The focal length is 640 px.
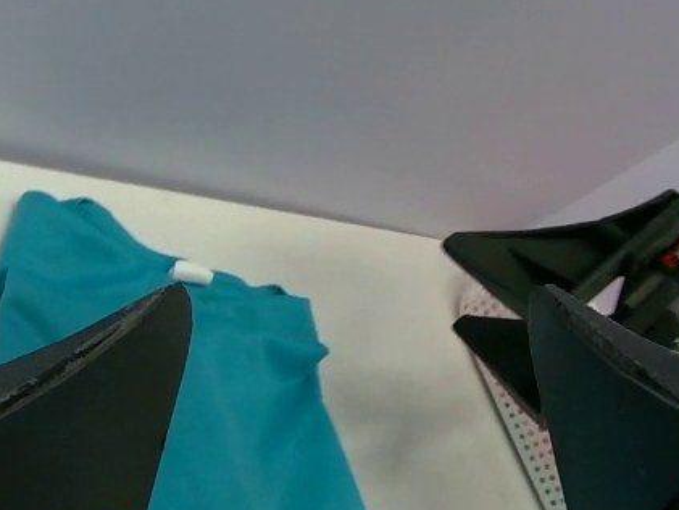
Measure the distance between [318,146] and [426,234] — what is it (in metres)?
0.283

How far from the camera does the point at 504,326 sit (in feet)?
1.339

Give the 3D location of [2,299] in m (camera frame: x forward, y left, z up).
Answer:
(0.303, 0.155, -0.020)

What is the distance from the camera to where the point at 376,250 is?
63.8 centimetres

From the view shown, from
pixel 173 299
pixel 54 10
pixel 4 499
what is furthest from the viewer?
pixel 54 10

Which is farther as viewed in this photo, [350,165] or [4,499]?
[350,165]

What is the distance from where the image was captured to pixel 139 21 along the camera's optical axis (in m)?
0.325

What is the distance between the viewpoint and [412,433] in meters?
0.531

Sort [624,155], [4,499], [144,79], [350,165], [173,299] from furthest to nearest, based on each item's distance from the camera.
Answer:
1. [624,155]
2. [350,165]
3. [144,79]
4. [173,299]
5. [4,499]

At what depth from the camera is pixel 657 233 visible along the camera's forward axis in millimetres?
292

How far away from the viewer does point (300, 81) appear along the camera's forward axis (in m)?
0.413

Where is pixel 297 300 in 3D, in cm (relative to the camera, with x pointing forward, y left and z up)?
(48.1, 3.0, -3.4)

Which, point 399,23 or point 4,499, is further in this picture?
point 399,23

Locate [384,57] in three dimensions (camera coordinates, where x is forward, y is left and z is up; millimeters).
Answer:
(416, -30, 132)

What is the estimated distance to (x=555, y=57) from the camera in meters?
0.481

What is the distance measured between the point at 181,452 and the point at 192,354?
59 millimetres

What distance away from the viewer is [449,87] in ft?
1.553

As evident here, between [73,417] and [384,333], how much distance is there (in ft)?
1.599

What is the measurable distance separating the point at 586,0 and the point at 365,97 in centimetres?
16.9

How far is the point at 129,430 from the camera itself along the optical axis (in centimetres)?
11.7

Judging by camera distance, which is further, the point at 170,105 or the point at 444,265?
the point at 444,265

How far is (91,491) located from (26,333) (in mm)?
225

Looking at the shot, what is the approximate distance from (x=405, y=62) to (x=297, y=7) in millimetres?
105
